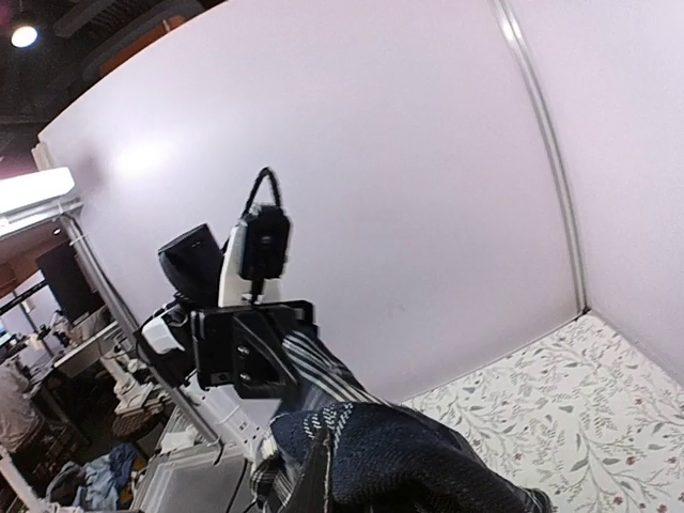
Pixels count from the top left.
The picture puts the spot at pixel 294,105 at a depth of 63 centimeters.
Of the spot at pixel 111,298 and the spot at pixel 151,33, the one sitting further away is the spot at pixel 151,33.
The spot at pixel 106,16 appears at a camera distance of 200 centimeters.
Comparing how far the spot at pixel 540,104 and the spot at pixel 46,409 are from the camera, the farther is the spot at pixel 46,409.
Measured in 3D, the distance from the spot at pixel 111,298 to the spot at pixel 294,105 is 59 centimeters.
